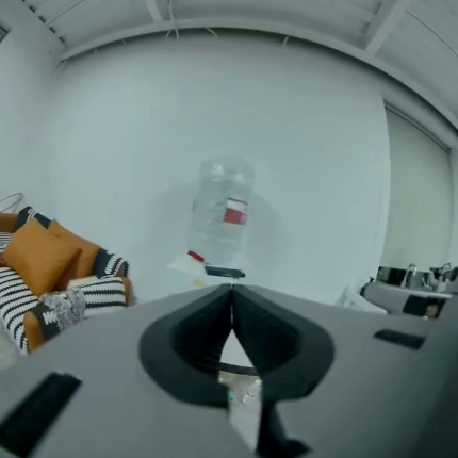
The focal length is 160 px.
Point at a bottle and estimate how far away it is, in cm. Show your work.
Pixel: (226, 179)
Opposite edges: (192, 204), (246, 215)
Size in pixels = sqrt((246 - 192)**2 + (215 - 204)**2) = 55 px
Physical size ~ 24.4 cm
Distance from the camera = focal length * physical size / size in pixels = 160 * 24.4 / 55 = 71.0 cm
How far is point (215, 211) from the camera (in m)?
0.67
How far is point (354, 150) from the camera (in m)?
0.89
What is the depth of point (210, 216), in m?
0.67
